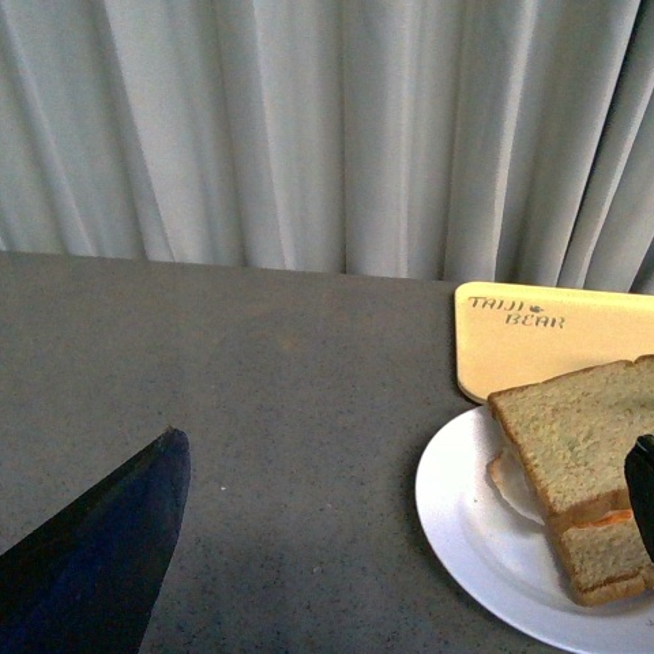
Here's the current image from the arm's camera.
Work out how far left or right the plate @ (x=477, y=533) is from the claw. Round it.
Right 7 cm
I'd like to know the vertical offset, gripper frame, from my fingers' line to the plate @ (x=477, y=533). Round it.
Down 23 cm
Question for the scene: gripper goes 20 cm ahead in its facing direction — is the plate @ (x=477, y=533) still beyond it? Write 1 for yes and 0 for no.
0
